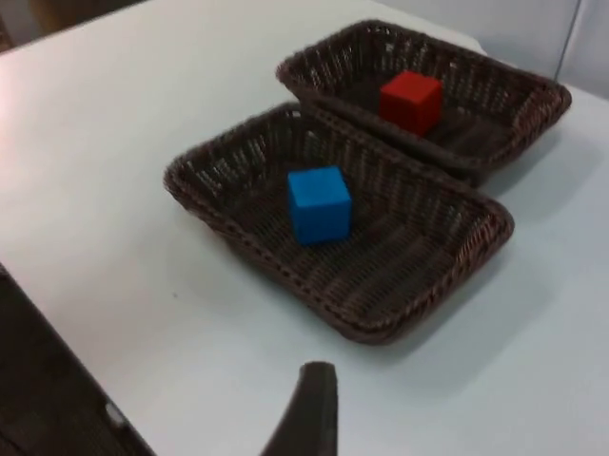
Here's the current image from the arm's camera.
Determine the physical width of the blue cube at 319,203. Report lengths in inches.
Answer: approx. 2.2 in
